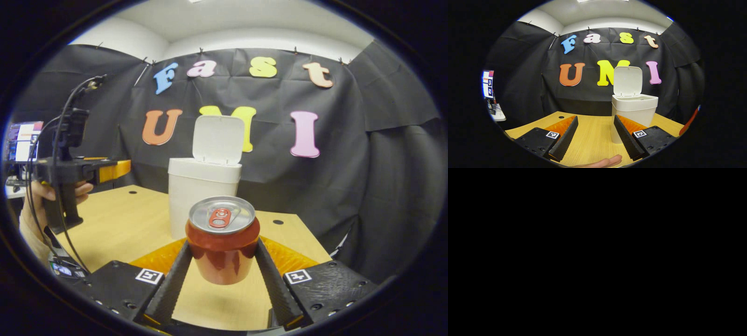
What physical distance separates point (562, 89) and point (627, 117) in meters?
0.719

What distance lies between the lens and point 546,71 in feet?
2.535

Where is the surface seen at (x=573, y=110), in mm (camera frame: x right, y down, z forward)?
(-252, 298, 742)

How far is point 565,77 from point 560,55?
1.157 feet

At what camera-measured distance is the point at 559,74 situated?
2.565 feet

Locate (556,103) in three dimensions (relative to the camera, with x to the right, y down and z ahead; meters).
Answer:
(-0.463, 0.236, 0.756)

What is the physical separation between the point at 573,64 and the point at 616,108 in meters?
0.730

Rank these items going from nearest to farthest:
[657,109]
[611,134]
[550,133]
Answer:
[550,133], [611,134], [657,109]

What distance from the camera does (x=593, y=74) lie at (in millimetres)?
772

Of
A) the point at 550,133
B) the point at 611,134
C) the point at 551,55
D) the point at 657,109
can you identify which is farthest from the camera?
the point at 551,55

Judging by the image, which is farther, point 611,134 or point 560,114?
point 560,114

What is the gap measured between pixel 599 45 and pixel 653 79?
78.0 cm

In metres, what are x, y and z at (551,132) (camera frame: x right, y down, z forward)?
(-0.056, 0.067, 0.063)

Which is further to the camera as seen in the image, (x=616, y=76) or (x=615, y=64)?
(x=615, y=64)

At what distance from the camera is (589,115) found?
67.4cm

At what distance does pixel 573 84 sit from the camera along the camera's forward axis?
765 mm

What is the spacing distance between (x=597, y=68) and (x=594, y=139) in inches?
28.34

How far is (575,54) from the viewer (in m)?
0.812

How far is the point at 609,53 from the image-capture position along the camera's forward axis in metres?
0.787

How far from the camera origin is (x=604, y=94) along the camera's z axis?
73.5 centimetres

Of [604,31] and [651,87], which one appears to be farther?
[604,31]

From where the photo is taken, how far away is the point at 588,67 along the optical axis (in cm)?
78.6

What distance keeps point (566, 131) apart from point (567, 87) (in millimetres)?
737
